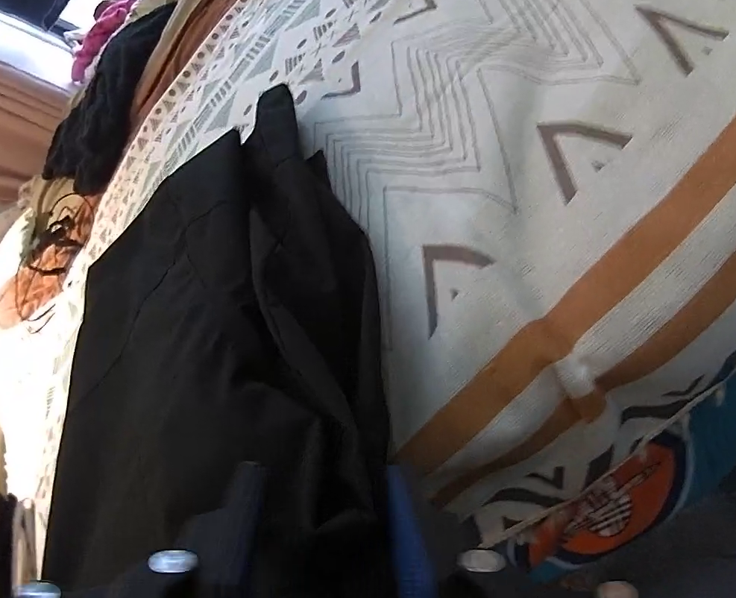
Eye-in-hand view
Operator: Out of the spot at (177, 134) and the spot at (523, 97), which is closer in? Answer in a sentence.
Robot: Measured from the camera, the closer of the spot at (177, 134) and the spot at (523, 97) is the spot at (523, 97).
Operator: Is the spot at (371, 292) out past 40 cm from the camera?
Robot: Nope
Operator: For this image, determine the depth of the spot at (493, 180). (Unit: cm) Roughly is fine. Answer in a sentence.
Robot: The distance from the camera to the spot at (493, 180) is 19 cm.
